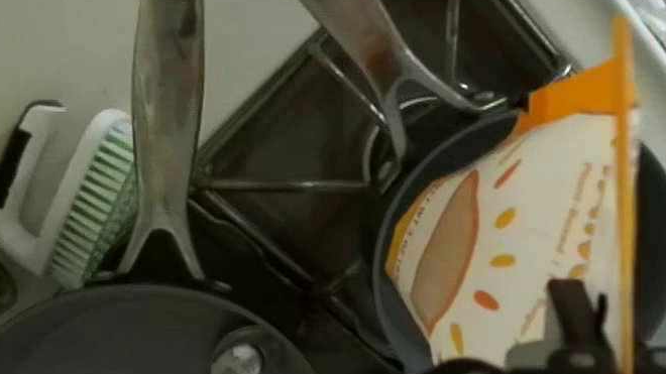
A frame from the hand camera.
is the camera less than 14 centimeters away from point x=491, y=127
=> No.
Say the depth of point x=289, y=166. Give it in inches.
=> 18.4 inches.
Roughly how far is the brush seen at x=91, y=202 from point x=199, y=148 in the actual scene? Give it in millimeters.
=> 69 millimeters.
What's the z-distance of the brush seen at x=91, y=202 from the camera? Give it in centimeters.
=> 42.0 centimeters.
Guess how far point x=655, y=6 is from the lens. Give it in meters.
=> 0.547 meters.
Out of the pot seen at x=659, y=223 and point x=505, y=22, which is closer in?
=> The pot seen at x=659, y=223.
